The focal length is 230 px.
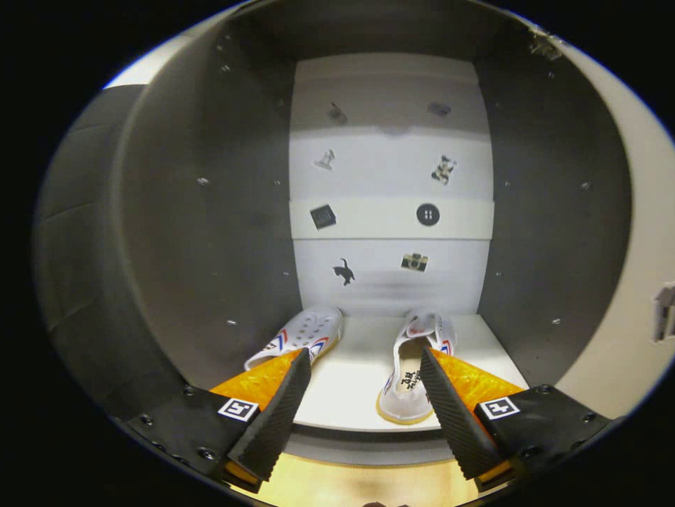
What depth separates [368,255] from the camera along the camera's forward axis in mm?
382

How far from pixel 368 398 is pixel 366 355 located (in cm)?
8.5

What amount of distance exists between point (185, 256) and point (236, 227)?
0.278ft

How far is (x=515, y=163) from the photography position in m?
0.23

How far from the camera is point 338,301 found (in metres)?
0.42

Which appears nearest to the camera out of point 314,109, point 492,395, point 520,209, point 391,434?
point 492,395

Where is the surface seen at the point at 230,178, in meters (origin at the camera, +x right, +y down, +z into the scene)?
(-0.122, -0.096, 0.228)

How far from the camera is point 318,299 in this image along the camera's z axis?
42.5 cm

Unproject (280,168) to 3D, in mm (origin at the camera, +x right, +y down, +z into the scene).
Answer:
(-95, -156, 343)

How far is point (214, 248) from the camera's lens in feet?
0.68

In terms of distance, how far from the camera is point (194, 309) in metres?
0.17

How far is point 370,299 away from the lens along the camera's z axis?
40.3 cm

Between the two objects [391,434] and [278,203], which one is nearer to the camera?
[391,434]

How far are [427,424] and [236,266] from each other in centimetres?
28.7

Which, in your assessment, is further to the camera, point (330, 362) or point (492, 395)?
point (330, 362)

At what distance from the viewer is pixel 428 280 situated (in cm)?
37.4

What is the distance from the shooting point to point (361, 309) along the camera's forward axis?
1.352ft

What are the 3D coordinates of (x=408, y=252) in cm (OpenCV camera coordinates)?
(11.6, -0.3, 36.8)

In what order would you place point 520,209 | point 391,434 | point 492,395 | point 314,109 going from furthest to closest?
point 314,109 → point 520,209 → point 391,434 → point 492,395

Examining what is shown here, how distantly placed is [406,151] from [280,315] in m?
0.36

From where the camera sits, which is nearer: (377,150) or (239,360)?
(239,360)

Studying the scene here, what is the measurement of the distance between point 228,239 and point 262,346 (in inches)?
6.47

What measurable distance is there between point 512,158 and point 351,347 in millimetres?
408
